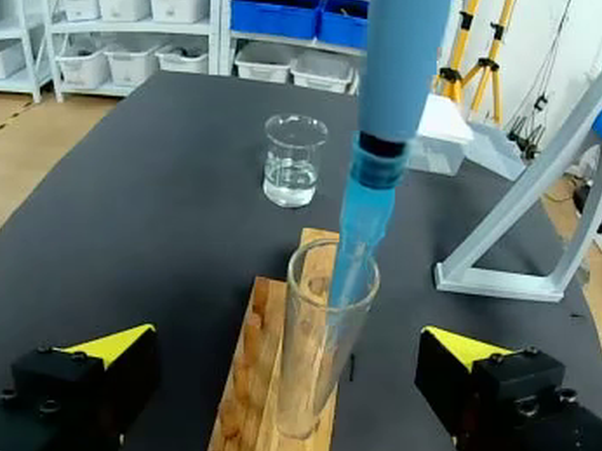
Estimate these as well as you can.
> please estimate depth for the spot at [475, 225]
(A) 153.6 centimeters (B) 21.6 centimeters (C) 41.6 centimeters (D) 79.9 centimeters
(C)
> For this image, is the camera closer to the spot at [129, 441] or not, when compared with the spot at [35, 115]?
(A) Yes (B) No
(A)
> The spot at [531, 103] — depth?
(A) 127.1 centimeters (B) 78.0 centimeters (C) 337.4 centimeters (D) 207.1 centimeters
(D)
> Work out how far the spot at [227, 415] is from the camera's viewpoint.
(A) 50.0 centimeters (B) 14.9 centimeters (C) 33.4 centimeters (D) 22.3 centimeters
(D)
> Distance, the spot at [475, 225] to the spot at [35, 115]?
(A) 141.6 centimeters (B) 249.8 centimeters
(B)
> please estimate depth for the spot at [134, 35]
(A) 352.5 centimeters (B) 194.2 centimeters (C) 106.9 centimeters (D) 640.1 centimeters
(B)
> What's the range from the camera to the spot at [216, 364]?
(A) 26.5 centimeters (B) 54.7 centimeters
(A)
